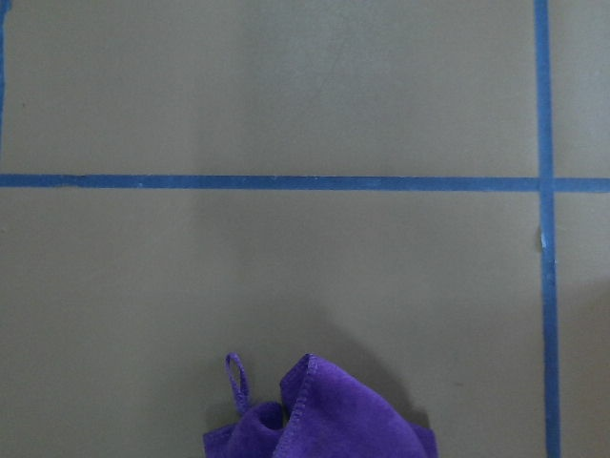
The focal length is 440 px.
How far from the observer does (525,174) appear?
0.310 m

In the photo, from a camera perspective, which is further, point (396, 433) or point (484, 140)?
point (484, 140)

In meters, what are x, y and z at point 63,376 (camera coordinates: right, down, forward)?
(-0.172, 0.105, 0.311)

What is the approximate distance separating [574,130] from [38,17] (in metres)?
0.403

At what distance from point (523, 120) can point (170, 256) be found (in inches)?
10.61

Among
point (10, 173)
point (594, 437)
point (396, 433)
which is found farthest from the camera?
point (10, 173)

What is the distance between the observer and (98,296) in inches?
12.39

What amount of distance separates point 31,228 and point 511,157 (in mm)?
348

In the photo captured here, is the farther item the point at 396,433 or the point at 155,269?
the point at 155,269

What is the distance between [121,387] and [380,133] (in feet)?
0.843

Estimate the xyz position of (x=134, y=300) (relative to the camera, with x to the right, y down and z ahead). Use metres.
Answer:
(-0.122, 0.052, 0.314)

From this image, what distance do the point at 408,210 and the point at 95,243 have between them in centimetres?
22.5

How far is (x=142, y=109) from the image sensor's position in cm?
32.4

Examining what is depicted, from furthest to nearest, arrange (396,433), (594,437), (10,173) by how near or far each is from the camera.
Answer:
(10,173), (594,437), (396,433)

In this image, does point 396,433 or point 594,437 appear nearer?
point 396,433

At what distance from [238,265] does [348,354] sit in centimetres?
9.8

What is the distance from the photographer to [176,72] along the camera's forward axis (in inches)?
12.78

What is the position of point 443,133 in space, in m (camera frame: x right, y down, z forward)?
(0.098, -0.067, 0.314)

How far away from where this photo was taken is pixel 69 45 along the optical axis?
0.330 m

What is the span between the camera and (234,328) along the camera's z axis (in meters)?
0.310

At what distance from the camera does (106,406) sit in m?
0.309

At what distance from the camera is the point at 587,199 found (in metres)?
0.307

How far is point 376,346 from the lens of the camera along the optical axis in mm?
305
